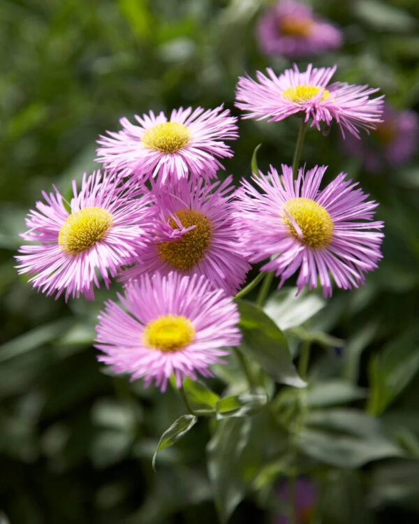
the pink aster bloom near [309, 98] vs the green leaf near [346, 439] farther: green leaf
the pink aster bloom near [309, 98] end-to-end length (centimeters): 4
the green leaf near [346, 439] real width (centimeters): 2
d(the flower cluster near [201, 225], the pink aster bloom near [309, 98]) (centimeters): 4
